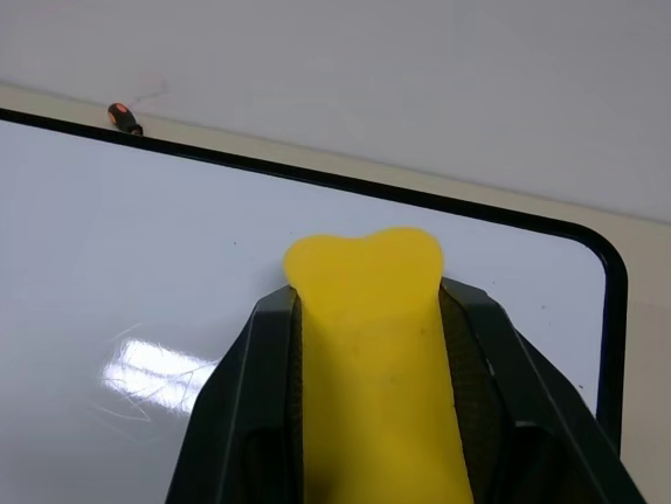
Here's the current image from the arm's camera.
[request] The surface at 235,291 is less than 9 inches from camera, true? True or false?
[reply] true
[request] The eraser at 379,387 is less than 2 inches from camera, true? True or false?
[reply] false
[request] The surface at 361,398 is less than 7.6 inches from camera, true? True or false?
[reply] true
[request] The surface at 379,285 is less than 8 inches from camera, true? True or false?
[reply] true
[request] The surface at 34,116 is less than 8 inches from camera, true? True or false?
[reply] true
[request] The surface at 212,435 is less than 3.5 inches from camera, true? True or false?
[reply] true
